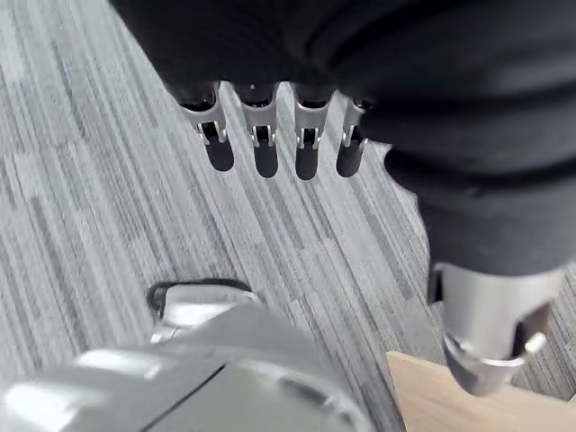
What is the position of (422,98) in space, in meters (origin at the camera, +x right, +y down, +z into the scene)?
(0.024, -0.024, 0.053)

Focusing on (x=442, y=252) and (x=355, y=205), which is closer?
(x=442, y=252)

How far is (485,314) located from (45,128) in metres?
0.701

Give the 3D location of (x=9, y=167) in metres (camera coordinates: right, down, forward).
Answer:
(-0.501, -0.096, 0.472)

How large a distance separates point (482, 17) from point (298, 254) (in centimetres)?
56.8

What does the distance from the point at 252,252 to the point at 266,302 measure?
0.107 meters

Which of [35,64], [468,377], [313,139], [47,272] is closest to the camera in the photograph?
[468,377]

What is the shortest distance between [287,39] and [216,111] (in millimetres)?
75

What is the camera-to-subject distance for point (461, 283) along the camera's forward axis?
0.065 m

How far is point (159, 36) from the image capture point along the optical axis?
0.212 ft

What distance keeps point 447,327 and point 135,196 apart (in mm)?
576

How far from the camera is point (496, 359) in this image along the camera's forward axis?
2.72 inches

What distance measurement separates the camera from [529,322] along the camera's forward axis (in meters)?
0.062

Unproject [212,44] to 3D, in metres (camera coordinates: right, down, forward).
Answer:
(-0.020, -0.043, 0.066)

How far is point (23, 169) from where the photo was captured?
0.478 metres

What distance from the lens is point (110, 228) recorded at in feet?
1.639

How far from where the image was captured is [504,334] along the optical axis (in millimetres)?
65

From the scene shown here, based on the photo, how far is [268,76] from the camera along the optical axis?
0.076 metres

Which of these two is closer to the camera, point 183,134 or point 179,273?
point 179,273

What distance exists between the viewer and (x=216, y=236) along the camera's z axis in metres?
0.554

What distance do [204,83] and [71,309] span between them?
0.539 meters

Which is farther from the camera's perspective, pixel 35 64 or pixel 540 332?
pixel 35 64

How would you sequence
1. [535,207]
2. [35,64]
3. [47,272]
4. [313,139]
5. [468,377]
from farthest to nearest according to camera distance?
[35,64]
[47,272]
[313,139]
[468,377]
[535,207]
